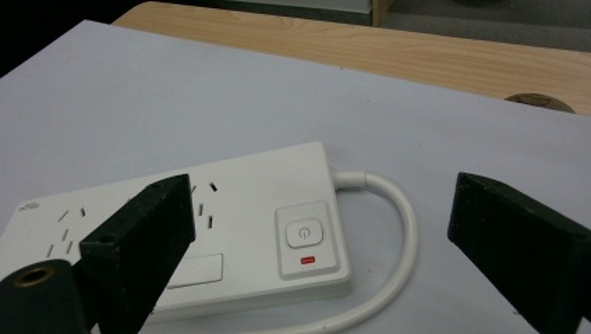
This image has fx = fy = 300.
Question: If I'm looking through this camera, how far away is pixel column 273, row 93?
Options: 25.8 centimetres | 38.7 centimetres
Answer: 25.8 centimetres

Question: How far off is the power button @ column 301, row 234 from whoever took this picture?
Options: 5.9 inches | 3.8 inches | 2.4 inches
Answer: 5.9 inches

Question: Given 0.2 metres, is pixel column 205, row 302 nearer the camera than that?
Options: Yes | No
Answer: Yes

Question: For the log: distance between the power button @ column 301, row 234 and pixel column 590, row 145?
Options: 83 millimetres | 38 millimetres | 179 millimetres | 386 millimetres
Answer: 179 millimetres

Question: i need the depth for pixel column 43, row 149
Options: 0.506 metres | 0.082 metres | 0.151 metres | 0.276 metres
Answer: 0.276 metres

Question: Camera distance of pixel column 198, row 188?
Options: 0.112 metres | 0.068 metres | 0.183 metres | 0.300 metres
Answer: 0.183 metres

